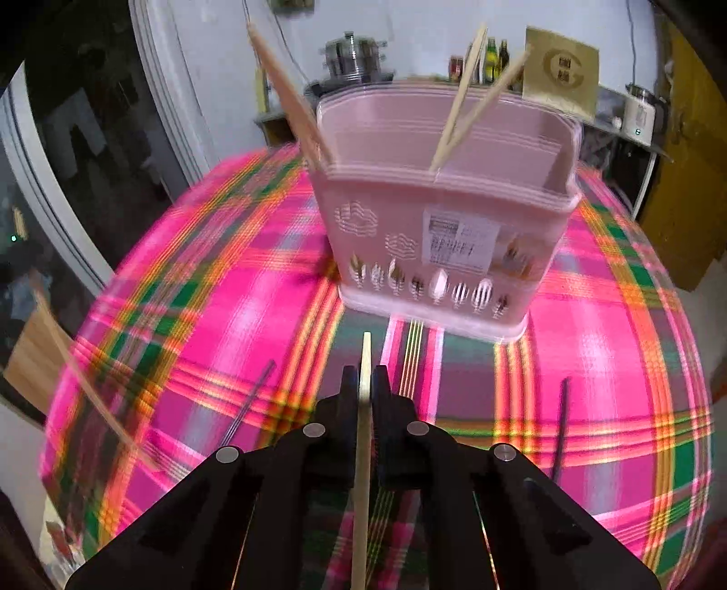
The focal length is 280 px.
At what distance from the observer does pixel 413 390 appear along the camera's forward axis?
0.543 ft

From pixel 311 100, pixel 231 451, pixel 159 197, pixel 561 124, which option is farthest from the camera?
pixel 159 197

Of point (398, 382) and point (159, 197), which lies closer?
point (398, 382)

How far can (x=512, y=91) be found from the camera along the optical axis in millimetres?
740

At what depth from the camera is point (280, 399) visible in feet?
0.570

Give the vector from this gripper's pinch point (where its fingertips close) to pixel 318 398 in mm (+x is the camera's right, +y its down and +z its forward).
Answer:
(-29, 24, 42)

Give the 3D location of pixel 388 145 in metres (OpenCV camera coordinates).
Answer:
(0.016, -0.096, 0.149)

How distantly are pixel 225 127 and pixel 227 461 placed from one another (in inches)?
48.98

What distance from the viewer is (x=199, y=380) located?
189 millimetres

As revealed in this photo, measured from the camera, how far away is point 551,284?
0.198 meters

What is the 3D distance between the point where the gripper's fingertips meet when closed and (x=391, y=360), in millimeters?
55

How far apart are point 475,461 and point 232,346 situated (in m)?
0.195

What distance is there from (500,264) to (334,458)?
4.80 inches

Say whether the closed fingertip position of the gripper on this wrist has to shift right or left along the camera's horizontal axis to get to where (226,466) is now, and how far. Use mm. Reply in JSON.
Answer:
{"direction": "left", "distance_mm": 38}

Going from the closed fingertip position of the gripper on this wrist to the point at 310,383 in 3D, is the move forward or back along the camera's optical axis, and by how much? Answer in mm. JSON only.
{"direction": "forward", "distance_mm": 49}

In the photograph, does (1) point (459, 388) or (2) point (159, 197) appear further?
(2) point (159, 197)

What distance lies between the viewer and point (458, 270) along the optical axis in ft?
0.494

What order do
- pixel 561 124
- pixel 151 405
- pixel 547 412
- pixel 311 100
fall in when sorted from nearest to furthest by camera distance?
pixel 561 124 < pixel 547 412 < pixel 151 405 < pixel 311 100

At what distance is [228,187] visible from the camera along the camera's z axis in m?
0.414

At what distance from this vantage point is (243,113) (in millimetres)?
925

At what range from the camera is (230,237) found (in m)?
0.307

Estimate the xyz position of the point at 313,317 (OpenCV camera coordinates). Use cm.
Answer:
(-3.7, 1.0, 21.2)

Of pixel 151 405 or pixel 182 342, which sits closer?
pixel 151 405

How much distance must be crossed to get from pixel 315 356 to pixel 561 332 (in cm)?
18.3

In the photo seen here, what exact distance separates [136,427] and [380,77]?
1.227m

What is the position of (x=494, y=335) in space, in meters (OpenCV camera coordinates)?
(0.090, 0.021, 0.175)

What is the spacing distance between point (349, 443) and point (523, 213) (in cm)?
11.5
